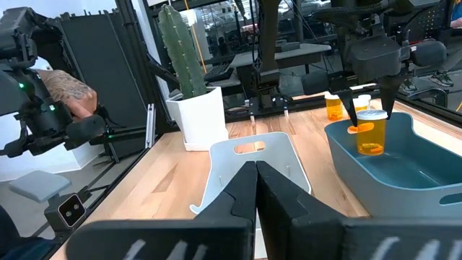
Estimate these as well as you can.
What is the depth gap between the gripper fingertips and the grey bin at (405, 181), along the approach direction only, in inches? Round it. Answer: about 8 in
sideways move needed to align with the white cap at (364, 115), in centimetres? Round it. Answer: right 19 cm
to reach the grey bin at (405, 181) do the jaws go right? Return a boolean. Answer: true
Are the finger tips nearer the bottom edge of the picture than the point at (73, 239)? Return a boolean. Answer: false
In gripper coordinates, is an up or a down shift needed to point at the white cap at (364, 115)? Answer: down
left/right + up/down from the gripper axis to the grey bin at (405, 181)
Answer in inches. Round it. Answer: right 9 in; down 5 in
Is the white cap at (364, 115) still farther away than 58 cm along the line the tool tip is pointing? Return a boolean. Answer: false
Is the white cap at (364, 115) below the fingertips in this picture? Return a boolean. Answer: false
